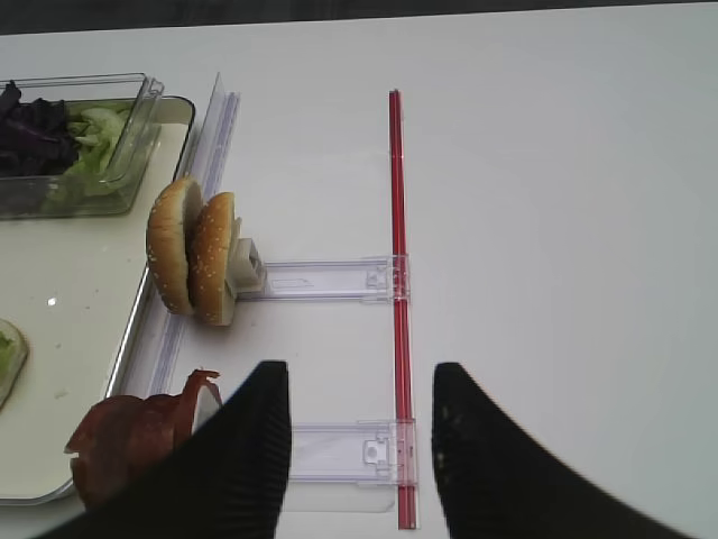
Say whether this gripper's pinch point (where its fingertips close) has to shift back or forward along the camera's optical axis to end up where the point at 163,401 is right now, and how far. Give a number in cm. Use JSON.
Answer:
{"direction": "forward", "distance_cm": 18.8}

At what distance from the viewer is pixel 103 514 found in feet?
0.215

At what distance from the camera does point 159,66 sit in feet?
1.973

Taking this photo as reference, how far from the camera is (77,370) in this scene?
1.250 ft

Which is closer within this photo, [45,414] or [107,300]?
[45,414]

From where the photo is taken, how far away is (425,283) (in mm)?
409

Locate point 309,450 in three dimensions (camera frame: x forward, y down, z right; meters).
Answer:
(0.339, 0.122, -0.033)

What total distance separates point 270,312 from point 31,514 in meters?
0.186

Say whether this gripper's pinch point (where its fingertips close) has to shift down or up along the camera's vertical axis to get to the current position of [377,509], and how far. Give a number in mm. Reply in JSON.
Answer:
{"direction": "down", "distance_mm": 122}

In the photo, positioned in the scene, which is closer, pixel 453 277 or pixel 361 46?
pixel 453 277

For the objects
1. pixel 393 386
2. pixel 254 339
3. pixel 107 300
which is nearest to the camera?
pixel 393 386

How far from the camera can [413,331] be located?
1.264ft

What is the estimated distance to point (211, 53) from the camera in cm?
61.3

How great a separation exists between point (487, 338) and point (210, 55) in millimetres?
442

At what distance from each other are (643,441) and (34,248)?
1.533ft

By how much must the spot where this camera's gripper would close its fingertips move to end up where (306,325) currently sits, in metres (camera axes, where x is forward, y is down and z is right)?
(0.271, 0.027, -0.039)

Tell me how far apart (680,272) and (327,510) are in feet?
0.978

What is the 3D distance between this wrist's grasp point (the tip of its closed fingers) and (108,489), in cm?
23.1

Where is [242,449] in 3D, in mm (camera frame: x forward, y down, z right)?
(82, 29, -18)

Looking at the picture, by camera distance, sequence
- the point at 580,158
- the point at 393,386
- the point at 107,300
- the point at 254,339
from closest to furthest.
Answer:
the point at 393,386 → the point at 254,339 → the point at 107,300 → the point at 580,158

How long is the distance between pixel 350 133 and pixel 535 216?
7.42 inches

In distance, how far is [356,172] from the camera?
1.594 ft

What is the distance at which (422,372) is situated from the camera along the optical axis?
36.6 cm

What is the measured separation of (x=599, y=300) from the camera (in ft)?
1.287

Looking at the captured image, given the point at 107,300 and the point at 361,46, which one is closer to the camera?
the point at 107,300

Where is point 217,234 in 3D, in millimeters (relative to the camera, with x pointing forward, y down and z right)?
(346, -12, -91)

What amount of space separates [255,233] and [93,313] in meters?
0.133
